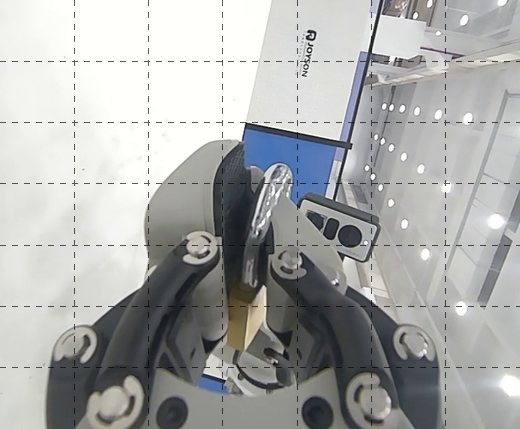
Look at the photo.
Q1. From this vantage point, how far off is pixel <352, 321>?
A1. 7.7 centimeters

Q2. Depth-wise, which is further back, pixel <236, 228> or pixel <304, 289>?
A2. pixel <236, 228>

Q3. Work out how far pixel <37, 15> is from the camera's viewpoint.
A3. 13.9 centimeters

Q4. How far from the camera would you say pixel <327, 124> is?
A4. 263.3 centimeters

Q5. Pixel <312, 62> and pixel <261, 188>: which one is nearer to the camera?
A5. pixel <261, 188>

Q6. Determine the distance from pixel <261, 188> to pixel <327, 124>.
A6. 266.2 centimeters

